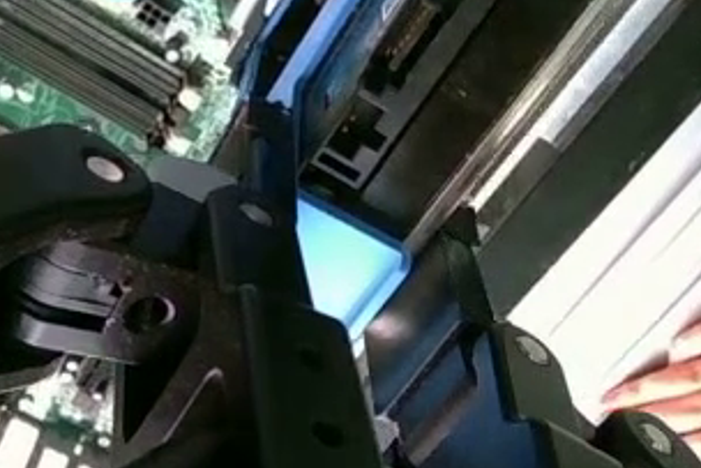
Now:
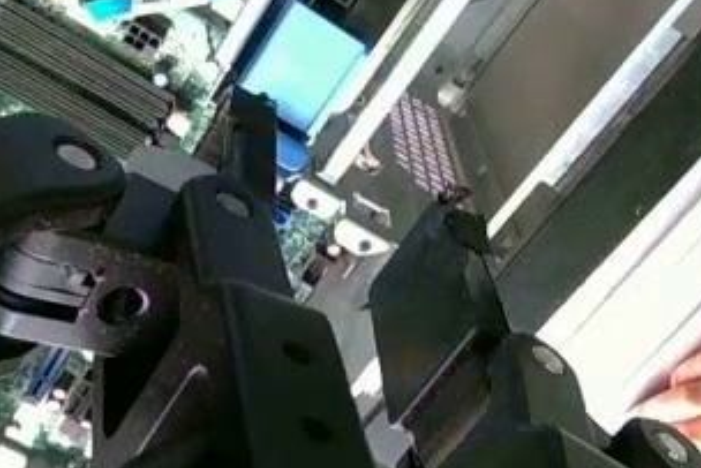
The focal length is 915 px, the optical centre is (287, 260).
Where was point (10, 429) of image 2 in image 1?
[23, 402]
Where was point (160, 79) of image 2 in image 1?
[171, 55]
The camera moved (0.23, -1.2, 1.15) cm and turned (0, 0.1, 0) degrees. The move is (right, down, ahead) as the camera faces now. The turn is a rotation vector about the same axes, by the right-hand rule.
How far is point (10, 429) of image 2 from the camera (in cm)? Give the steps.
Same point in image 1: (23, 402)
Lens distortion: small
Corrected for the turn = (23, 402) rotated by (0, -0.1, 0) degrees = (21, 402)
Parallax in y = 402 − 429 = -27 px
Pixels from centre = 402 − 260 = 142 px
Depth = (focal length × move down − pixels from centre × move ahead) ÷ parallax = (915 × (-1.2) − 142 × 1.15) ÷ (-27) = (-1098 − 163.3) ÷ (-27) = -1261.3 ÷ (-27) = 46.7 cm
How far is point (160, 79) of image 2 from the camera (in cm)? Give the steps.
Same point in image 1: (171, 55)
Lens distortion: small
Corrected for the turn = (171, 55) rotated by (0, -0.1, 0) degrees = (169, 55)
Parallax in y = 55 − 79 = -24 px
Pixels from centre = 55 − 260 = -205 px
Depth = (focal length × move down − pixels from centre × move ahead) ÷ parallax = (915 × (-1.2) − (-205) × 1.15) ÷ (-24) = (-1098 − (-235.75)) ÷ (-24) = -862.25 ÷ (-24) = 35.9 cm
